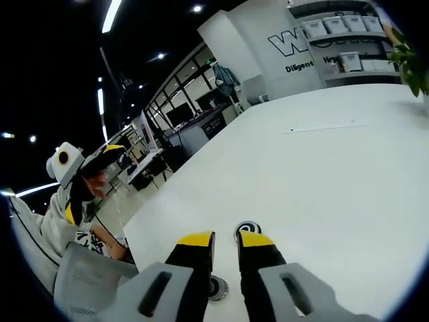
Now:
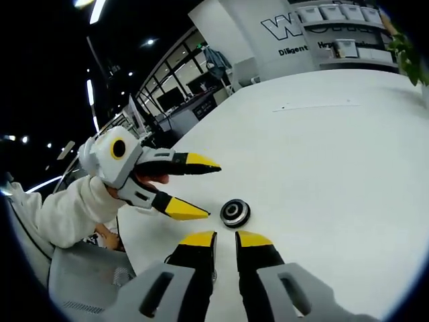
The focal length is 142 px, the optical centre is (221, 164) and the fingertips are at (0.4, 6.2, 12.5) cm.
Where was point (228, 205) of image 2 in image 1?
[241, 226]
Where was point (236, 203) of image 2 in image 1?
[249, 225]
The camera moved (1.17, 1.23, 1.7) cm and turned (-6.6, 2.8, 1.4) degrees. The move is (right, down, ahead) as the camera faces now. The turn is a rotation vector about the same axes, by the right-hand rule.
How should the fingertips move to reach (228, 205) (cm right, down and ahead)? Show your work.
Same point in image 1: (241, 226)
Lens distortion: small
Corrected for the turn = (241, 226) rotated by (6.6, -2.8, -1.4) degrees = (235, 207)
Shift in x = 235 − 228 = 7 px, too small to triangulate
Estimated depth ≈ 20.2 cm
Right of the camera ≈ 1.0 cm
Down from the camera ≈ 6.0 cm
From the fingertips = (right, down, depth) − fingertips = (1.0, 6.0, 20.2) − (0.4, 6.2, 12.5) = (0.6, -0.2, 7.7) cm
Would the fingertips close on that exact spot? no
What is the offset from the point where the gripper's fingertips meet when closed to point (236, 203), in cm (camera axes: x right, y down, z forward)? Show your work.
Same point in image 1: (249, 225)
Lens distortion: small
Corrected for the turn = (249, 225) rotated by (6.6, -2.8, -1.4) degrees = (242, 205)
Shift in x = 242 − 236 = 6 px, too small to triangulate
Estimated depth ≈ 19.8 cm
Right of the camera ≈ 2.2 cm
Down from the camera ≈ 5.6 cm
From the fingertips = (right, down, depth) − fingertips = (2.2, 5.6, 19.8) − (0.4, 6.2, 12.5) = (1.8, -0.6, 7.3) cm
Would the fingertips close on that exact spot? no
